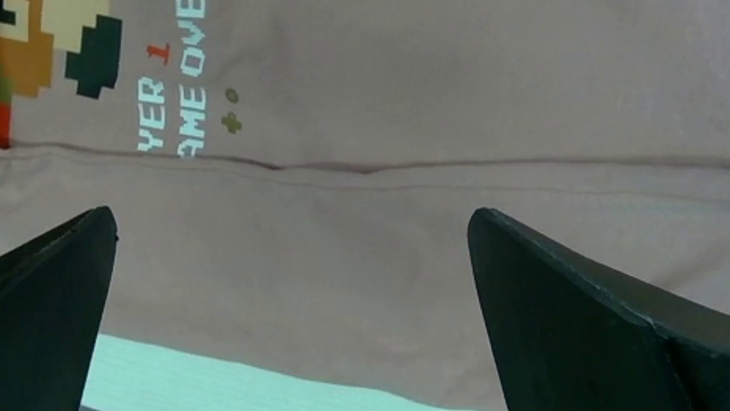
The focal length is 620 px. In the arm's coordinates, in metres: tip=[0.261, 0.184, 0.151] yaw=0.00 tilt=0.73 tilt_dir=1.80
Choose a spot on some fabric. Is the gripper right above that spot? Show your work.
Fabric: at (300, 14)
Going straight down, the gripper lands at: (354, 139)
Gap right in the picture ≈ -0.024 m
Gap up in the picture ≈ 0.055 m
Picture right, in the arm's axes = (cos(yaw), sin(yaw)) = (cos(0.00), sin(0.00)) = (1.000, 0.000)
Picture up, in the arm's axes = (-sin(yaw), cos(yaw)) = (0.000, 1.000)
Move = gap right × picture right + gap up × picture up = -0.024 × (1.000, 0.000) + 0.055 × (0.000, 1.000) = (-0.024, 0.055) m
Goal = tip + move = (0.261, 0.184) + (-0.024, 0.055) = (0.237, 0.239) m
Length of the move = √((-0.024)² + 0.055²) = 0.060 m
Lined up (within 0.02 m)? 0.060 ≥ 0.02, so no
